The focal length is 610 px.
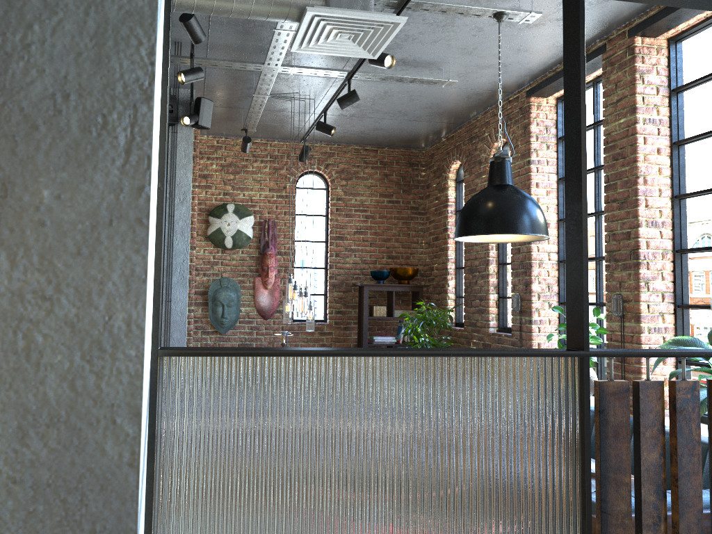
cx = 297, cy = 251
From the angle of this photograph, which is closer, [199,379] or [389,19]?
[199,379]

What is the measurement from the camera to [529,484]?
103 cm

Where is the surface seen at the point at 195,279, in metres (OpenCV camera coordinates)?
(-1.13, 0.31, 6.81)

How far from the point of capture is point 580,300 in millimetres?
1059

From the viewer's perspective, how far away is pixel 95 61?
81 cm

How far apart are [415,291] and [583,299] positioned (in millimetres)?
6030

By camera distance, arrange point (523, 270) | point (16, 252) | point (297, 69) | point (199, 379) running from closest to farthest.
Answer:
point (16, 252)
point (199, 379)
point (297, 69)
point (523, 270)

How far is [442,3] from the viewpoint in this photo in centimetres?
348

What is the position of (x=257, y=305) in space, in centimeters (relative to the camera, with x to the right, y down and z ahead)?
(-45, 61, 688)

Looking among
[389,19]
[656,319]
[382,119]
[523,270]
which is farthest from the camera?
[382,119]

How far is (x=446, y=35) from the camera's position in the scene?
4.22 meters

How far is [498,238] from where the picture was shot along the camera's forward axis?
148 inches

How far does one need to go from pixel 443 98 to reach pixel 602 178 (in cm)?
159

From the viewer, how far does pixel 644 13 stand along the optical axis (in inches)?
150

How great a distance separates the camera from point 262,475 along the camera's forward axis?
95 cm

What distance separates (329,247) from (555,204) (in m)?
2.73

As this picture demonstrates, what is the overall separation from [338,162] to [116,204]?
6.50 metres

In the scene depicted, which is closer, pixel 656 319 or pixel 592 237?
pixel 656 319

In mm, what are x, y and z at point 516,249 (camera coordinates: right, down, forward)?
(1861, -16, 5204)

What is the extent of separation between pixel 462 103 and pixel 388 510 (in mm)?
5197

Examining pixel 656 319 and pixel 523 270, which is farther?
pixel 523 270

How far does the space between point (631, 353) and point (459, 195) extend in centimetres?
579

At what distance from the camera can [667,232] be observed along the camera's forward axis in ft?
12.6
